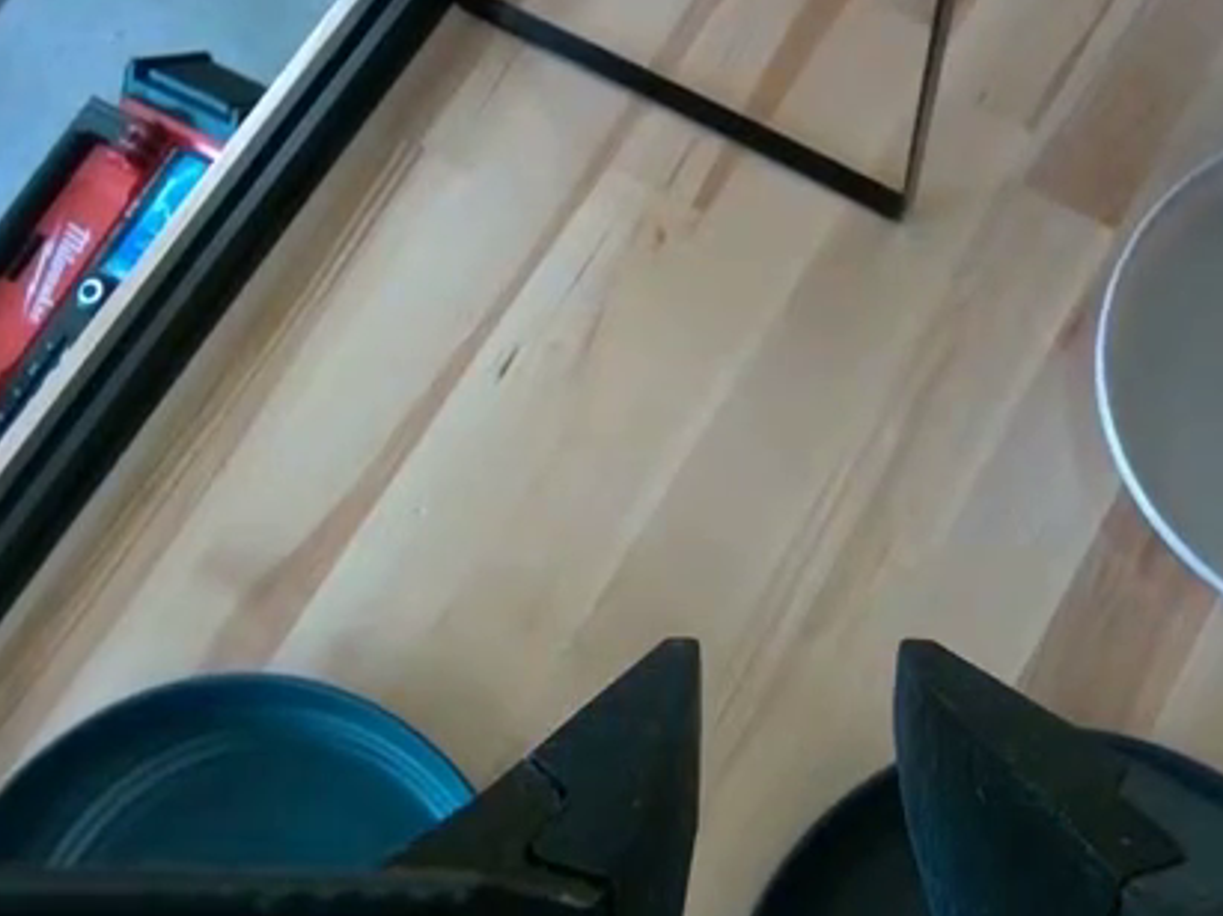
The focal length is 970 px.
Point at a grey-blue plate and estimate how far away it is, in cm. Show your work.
Pixel: (242, 771)
Opposite edges: (26, 769), (460, 775)
Span in pixels = √((460 − 26)² + (775 − 769)²) = 434 px
Real span ≈ 13.9 cm
Distance from the camera = focal length × real span ÷ span in pixels = 970 × 13.9 ÷ 434 = 31.1 cm
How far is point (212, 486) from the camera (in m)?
0.35
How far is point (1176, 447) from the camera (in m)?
0.33
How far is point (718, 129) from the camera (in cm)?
37.4
